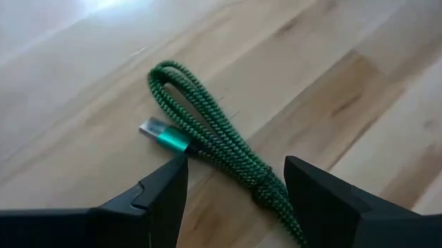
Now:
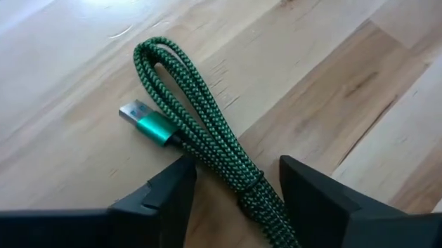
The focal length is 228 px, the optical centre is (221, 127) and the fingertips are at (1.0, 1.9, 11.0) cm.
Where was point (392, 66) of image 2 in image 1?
[373, 91]
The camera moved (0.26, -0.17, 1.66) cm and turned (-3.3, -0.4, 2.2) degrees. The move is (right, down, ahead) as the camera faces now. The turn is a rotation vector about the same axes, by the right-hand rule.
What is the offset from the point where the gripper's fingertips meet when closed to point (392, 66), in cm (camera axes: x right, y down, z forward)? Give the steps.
In image 1: (373, 91)
Lens distortion: small
With the camera's turn undone = (373, 91) rotated by (3.3, 0.4, -2.2) degrees = (375, 71)
Parallax in x = 375 - 392 = -17 px
Pixels from centre = 375 - 221 = 154 px
Depth = (focal length · move right - pixels from centre · move ahead) / parallax = (228 · 0.26 - 154 · 1.66) / (-17) = (59.28 - 255.64) / (-17) = -196.36 / (-17) = 11.6 cm
Right of the camera = (x - centre x) · depth / focal length = (392 - 221) · 11.6 / 228 = 8.7 cm
Down from the camera = (y - centre y) · depth / focal length = (66 - 127) · 11.6 / 228 = -3.1 cm
Offset = (right, down, depth) - fingertips = (8.7, -3.1, 11.6) - (1.0, 1.9, 11.0) = (7.7, -5.0, 0.6) cm
Would closing now pinch that exact spot? no
